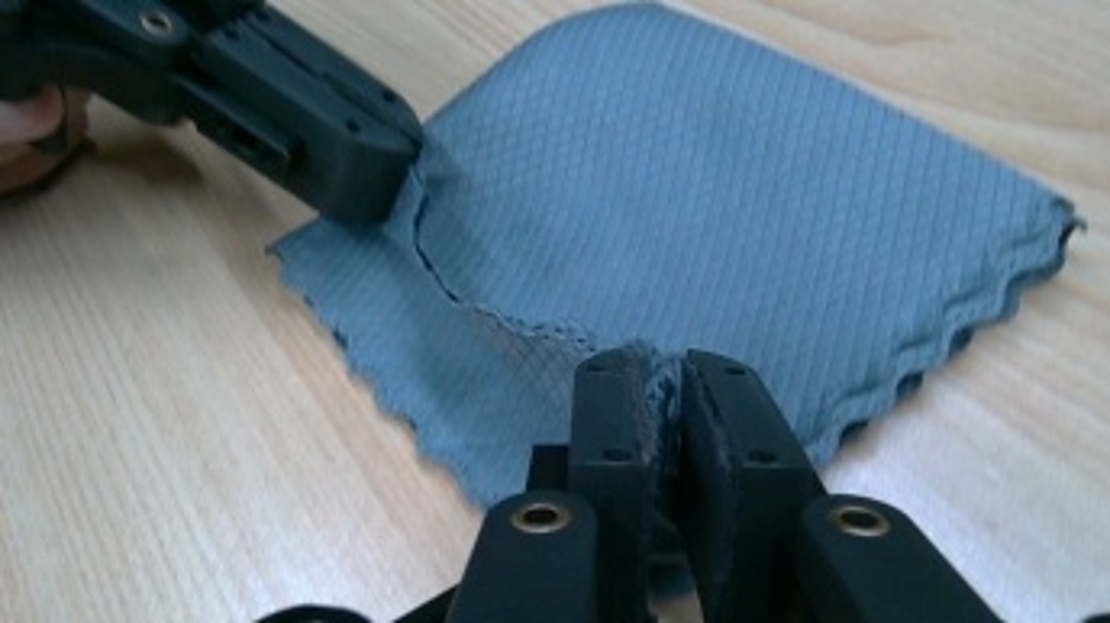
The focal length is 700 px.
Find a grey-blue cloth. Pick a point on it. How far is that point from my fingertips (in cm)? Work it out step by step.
Where the fingertips would meet: at (657, 441), depth ≈ 11.2 cm
Grey-blue cloth: at (672, 198), depth ≈ 14.2 cm
Forward = object depth − fingertip depth = 14.2 − 11.2 = 3.0 cm
Right of the fingertips ≈ 0.6 cm
Down from the fingertips ≈ -4.7 cm
Total distance = √(forward² + right² + down²) = √(3.0² + 0.6² + (-4.7)²) = 5.6 cm
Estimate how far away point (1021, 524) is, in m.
0.110
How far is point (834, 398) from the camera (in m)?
0.112
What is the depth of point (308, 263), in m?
0.155
